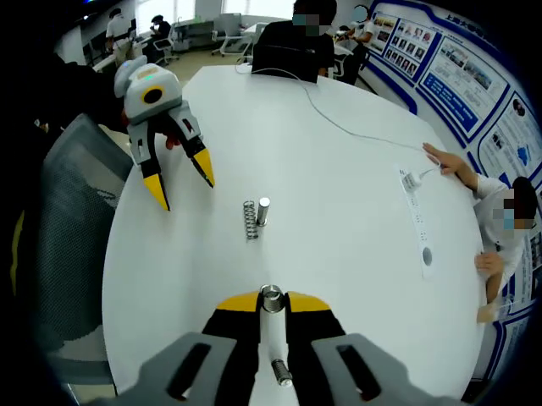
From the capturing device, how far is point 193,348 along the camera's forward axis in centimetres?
4.4

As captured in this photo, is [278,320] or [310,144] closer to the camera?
[278,320]

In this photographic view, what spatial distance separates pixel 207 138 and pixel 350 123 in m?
0.351

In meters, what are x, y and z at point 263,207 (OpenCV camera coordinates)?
(-0.011, -0.001, 0.196)

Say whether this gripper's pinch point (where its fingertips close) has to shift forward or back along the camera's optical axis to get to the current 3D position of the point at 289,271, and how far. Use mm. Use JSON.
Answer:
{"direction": "forward", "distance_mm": 96}

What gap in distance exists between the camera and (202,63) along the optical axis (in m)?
2.037

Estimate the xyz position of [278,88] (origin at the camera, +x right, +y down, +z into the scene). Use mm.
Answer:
(12, -348, 432)

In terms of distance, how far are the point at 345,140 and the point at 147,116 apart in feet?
1.252

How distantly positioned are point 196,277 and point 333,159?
1.010 ft

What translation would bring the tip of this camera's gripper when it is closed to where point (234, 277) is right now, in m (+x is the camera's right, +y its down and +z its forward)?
(-0.054, 0.024, 0.083)

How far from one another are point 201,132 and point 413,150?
60.5 centimetres

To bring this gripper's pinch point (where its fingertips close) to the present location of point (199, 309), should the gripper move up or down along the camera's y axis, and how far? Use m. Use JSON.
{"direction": "down", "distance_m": 0.063}

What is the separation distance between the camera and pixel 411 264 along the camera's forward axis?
25.1cm

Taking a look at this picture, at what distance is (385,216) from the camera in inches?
11.28

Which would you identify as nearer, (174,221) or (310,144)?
(174,221)

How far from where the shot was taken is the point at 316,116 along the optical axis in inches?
15.22

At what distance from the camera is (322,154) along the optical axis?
0.326m

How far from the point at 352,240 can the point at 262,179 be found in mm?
170

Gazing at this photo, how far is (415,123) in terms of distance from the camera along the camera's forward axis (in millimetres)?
561

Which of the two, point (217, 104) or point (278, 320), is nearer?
point (278, 320)

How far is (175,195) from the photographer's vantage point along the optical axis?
0.800 ft

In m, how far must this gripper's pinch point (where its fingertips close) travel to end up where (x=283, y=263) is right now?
0.101

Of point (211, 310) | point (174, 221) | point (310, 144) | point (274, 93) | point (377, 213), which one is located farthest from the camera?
point (274, 93)

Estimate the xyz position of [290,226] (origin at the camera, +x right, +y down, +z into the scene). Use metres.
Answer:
(0.024, 0.025, 0.250)

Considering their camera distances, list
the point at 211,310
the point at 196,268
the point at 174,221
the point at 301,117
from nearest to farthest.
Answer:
1. the point at 211,310
2. the point at 196,268
3. the point at 174,221
4. the point at 301,117

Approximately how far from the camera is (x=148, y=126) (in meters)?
0.171

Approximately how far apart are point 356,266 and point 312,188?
0.142 meters
